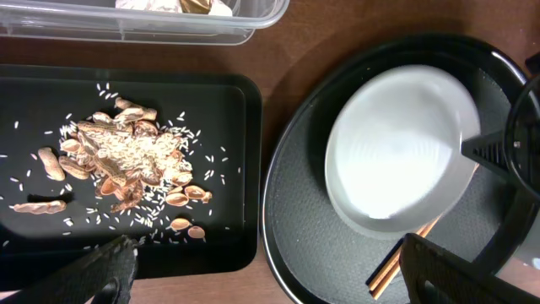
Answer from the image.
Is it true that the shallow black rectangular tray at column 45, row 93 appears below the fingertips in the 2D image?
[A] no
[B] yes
[A]
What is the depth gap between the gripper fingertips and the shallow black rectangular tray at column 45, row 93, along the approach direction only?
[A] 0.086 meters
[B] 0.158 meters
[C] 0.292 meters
[B]
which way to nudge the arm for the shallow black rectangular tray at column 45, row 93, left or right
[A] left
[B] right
[A]
